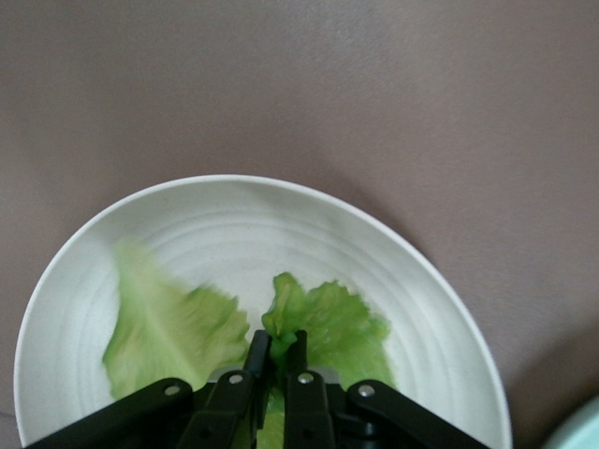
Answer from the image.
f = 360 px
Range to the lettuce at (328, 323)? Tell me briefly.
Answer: About 16.0 cm from the camera.
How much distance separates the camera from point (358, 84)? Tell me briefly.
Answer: About 15.8 cm.
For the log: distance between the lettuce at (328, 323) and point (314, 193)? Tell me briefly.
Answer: Close to 5.9 cm.
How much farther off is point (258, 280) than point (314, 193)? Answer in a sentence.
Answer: Point (258, 280) is 2.9 cm farther back.
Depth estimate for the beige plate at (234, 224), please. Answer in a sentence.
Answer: It's 16.2 cm away.
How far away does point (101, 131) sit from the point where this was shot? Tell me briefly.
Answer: 18.2 cm, roughly.
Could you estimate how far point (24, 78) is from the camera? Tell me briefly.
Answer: 18.6 cm.
